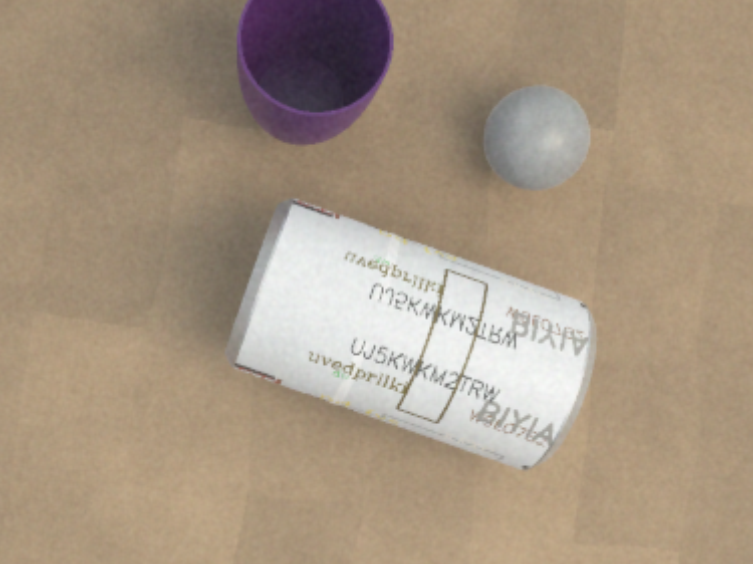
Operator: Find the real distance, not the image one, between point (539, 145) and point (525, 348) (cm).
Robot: 8.4cm.
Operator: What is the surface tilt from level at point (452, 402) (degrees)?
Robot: 39 deg.
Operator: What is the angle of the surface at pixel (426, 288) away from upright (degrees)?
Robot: 66 deg.
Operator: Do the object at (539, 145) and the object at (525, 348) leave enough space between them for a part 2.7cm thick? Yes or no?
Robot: Yes.
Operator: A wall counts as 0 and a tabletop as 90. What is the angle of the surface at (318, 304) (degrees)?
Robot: 81 deg.
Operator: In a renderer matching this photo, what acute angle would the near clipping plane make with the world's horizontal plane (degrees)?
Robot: 11 deg.
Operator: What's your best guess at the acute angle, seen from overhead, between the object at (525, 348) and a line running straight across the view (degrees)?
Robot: 19 deg.
